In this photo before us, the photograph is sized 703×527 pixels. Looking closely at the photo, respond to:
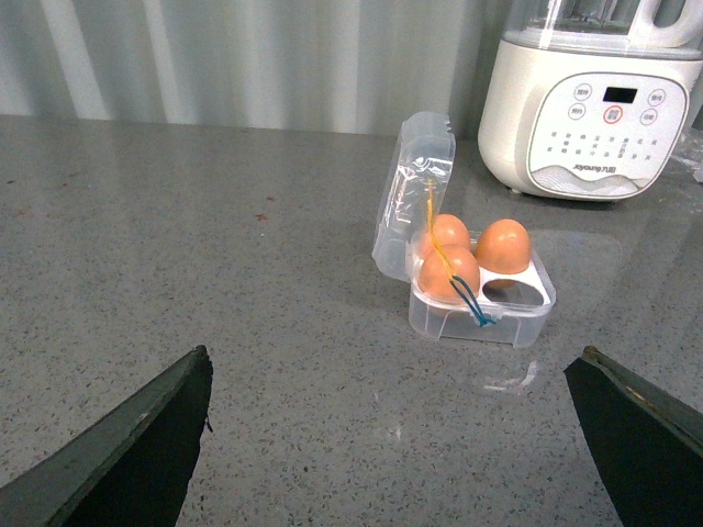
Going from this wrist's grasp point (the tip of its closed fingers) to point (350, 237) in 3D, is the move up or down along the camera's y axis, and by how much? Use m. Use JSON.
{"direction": "up", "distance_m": 0.054}

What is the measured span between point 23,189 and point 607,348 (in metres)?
0.611

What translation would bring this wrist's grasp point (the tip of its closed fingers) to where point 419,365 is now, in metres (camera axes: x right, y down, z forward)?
(0.037, 0.042, 0.191)

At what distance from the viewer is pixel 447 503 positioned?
0.214 metres

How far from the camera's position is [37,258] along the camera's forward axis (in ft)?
1.245

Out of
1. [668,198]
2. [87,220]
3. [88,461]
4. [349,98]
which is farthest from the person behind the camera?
[349,98]

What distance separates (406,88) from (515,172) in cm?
28.7

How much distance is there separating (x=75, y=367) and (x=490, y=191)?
483 mm

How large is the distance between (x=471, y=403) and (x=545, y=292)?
10.4 centimetres

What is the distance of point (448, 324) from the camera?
309 mm

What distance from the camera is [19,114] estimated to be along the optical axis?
75.4 cm

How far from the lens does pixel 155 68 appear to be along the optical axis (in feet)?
2.319

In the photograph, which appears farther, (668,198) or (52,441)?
(668,198)

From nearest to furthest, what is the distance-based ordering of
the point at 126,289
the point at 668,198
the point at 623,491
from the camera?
the point at 623,491
the point at 126,289
the point at 668,198

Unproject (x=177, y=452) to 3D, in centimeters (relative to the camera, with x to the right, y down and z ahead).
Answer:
(-3.3, 3.5, 8.3)

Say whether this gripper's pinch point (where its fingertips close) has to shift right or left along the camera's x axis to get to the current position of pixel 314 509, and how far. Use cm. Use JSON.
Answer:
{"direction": "left", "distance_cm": 2.6}

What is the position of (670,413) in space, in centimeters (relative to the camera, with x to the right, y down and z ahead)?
(5.6, 2.5, 7.6)

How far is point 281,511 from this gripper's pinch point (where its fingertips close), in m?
0.147

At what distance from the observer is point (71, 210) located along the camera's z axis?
462 millimetres

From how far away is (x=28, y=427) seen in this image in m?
0.238

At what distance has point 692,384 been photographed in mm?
291

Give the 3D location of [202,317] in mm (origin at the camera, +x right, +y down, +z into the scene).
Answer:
(-109, 35, 323)

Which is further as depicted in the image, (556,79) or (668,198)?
(668,198)

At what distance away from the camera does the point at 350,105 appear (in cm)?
73.3

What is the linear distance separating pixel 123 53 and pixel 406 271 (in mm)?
651

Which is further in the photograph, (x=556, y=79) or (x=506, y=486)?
(x=556, y=79)

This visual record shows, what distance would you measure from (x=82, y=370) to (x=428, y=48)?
65.0 cm
